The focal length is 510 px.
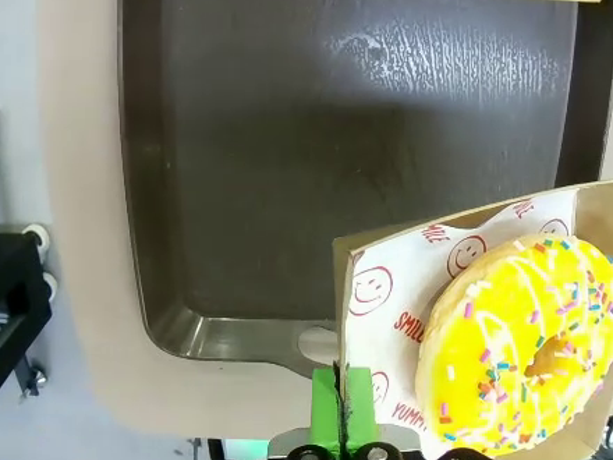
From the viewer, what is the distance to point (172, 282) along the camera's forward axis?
0.329 m

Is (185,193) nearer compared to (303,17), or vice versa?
(303,17)

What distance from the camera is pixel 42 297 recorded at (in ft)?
4.032

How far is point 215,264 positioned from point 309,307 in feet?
0.229

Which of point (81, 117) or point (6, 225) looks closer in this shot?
point (81, 117)

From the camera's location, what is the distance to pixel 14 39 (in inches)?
40.54

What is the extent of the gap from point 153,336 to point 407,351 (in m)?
0.211

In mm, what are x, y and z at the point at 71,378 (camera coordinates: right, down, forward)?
(-743, 454, 1420)

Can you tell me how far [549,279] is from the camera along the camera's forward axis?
149 mm

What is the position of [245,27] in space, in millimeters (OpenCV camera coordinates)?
(-36, -115, 271)

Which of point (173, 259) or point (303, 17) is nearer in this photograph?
point (303, 17)

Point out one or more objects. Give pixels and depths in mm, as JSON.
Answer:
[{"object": "yellow donut", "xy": [524, 340], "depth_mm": 145}, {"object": "cardboard box", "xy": [608, 222], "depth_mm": 168}]

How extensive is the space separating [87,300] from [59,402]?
4.577 ft

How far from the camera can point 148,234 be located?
0.303 m

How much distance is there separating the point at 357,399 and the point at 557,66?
0.254 m

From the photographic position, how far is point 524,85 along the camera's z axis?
10.99 inches

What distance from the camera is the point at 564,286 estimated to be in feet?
0.493

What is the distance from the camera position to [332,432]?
0.111 meters
